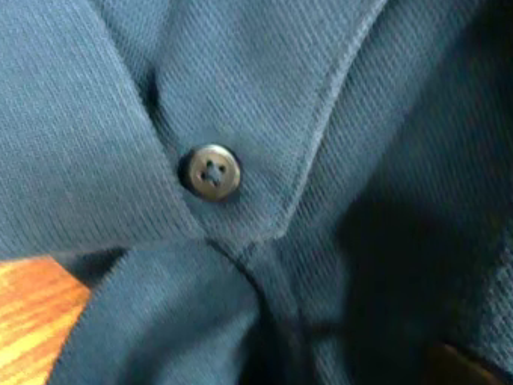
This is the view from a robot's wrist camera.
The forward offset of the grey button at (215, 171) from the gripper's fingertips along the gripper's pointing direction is 0.7 inches.
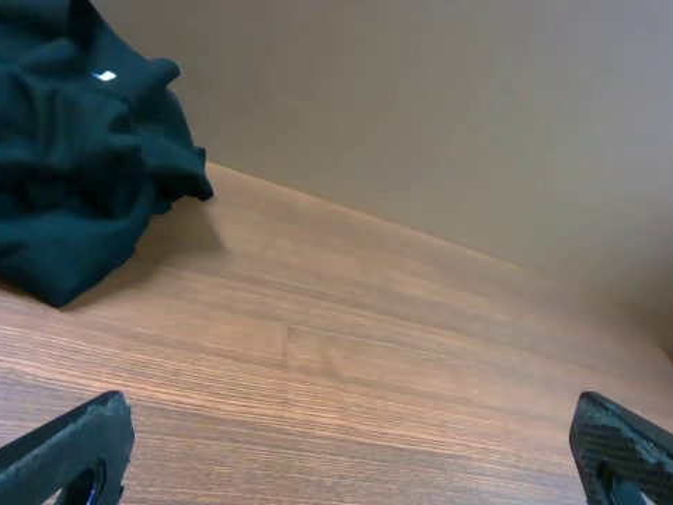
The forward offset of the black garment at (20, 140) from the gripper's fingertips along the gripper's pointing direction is 8.8 inches.
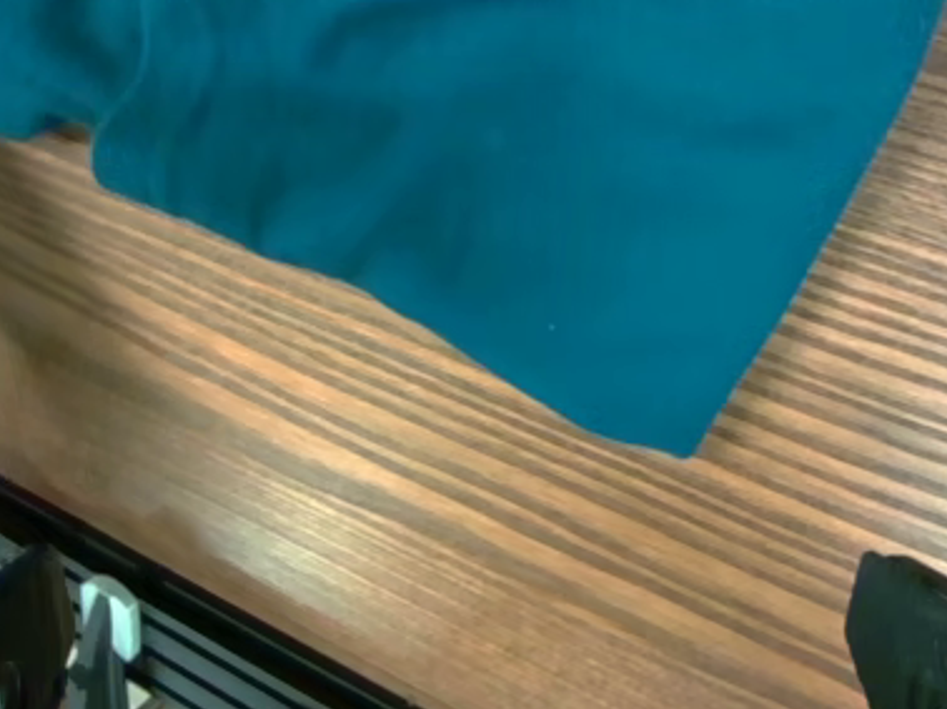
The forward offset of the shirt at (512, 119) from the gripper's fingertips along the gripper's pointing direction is 5.4 inches.
